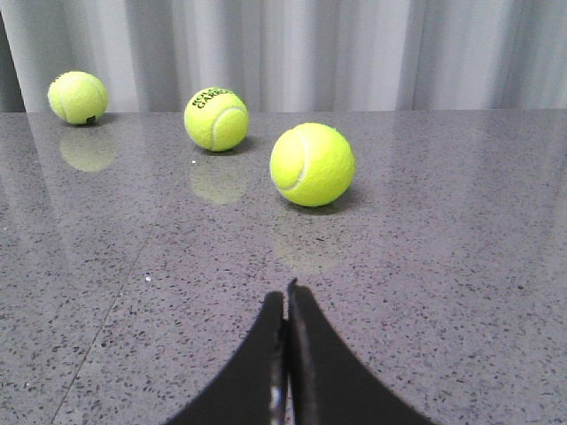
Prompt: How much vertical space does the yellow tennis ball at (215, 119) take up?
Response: It stands 2in high.

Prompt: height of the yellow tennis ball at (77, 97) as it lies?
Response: I'd say 2in.

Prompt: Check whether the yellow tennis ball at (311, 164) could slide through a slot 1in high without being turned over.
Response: No.

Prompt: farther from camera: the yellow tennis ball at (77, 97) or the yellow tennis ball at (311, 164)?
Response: The yellow tennis ball at (77, 97) is further.

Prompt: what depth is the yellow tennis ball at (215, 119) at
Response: Looks like 17in.

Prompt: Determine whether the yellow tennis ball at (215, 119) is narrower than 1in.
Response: No.

